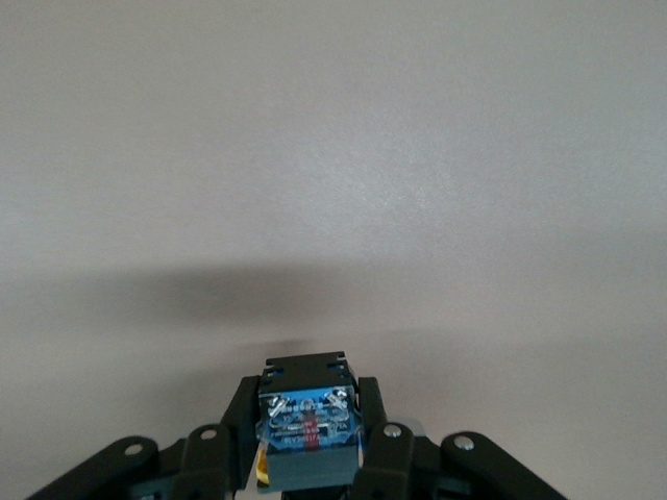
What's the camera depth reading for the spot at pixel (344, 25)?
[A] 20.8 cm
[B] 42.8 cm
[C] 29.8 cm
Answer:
A
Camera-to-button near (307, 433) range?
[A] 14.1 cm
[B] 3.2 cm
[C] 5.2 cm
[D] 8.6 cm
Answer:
A
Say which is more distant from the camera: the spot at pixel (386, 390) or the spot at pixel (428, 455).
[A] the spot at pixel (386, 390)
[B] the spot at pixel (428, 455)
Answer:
A
